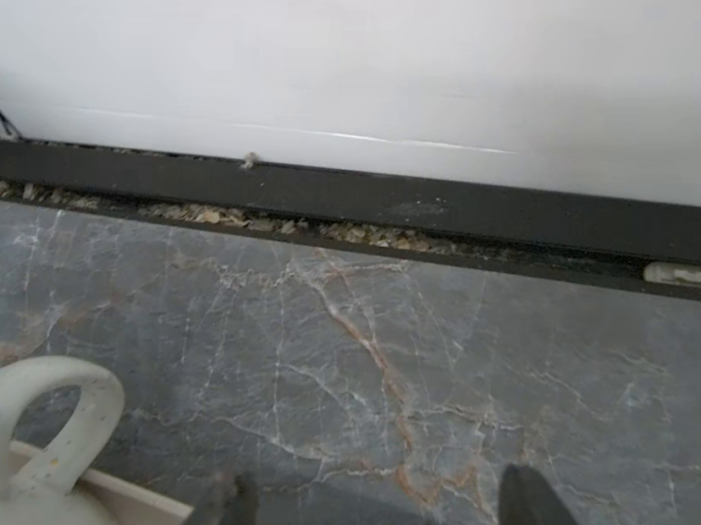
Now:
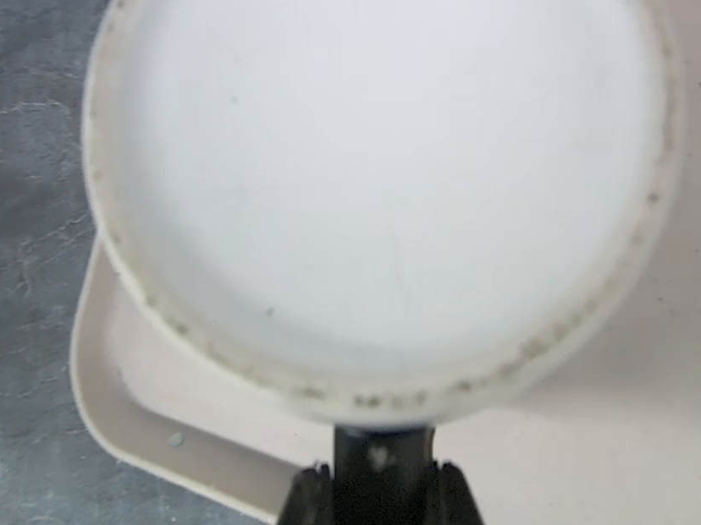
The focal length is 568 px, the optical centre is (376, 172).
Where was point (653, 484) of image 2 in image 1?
out of view
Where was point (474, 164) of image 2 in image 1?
out of view
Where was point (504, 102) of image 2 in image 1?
out of view
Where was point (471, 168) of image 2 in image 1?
out of view
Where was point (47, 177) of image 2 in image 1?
out of view
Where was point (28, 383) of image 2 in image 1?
out of view
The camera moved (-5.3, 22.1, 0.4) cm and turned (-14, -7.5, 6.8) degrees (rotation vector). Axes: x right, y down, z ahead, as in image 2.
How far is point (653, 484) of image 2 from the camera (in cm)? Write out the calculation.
Same point in image 1: out of view, so can't triangulate
Depth by eye ≈ 14.2 cm
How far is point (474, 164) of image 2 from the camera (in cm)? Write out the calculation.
Same point in image 1: out of view, so can't triangulate
Depth by eye ≈ 7.2 cm
